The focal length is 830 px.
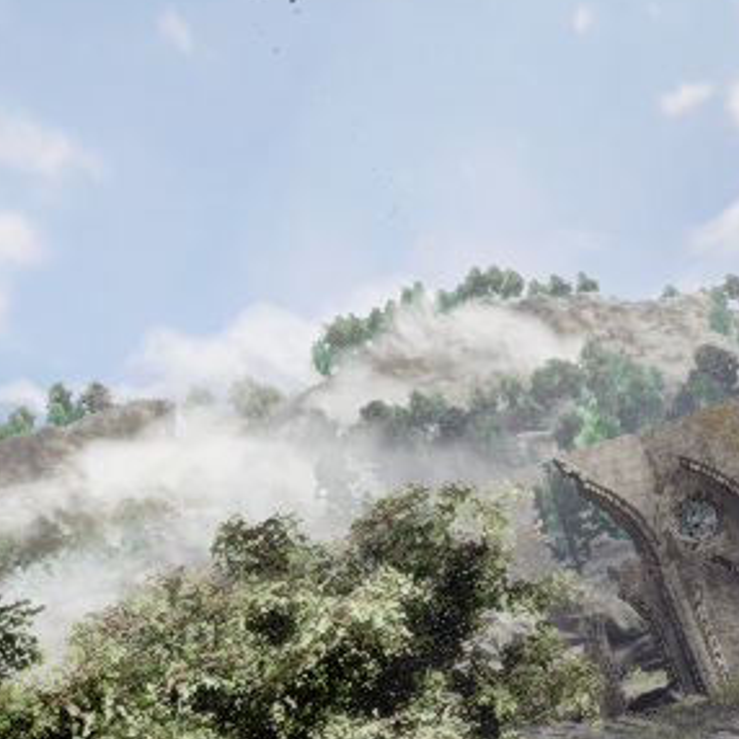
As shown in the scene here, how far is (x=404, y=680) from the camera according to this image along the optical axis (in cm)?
1596

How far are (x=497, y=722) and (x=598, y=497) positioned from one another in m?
15.0

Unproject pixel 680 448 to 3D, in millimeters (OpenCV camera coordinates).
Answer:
(11758, 3187, 30539)

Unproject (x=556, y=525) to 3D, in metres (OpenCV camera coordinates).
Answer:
(15.86, 13.60, 67.82)

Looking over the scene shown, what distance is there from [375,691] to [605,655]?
16134 mm

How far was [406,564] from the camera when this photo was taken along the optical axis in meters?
17.5

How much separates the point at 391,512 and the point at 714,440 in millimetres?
15930

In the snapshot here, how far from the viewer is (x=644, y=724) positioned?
25919mm

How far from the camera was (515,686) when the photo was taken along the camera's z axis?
17.4 metres

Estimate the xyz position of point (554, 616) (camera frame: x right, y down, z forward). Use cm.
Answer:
(1064, 1439, 4557)

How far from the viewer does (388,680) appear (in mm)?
15472

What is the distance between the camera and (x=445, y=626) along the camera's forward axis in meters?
16.8

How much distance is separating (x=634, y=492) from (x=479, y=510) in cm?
1710

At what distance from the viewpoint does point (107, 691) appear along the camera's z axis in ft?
29.5

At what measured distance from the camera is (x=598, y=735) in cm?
2569

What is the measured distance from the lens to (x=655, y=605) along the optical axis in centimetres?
2908
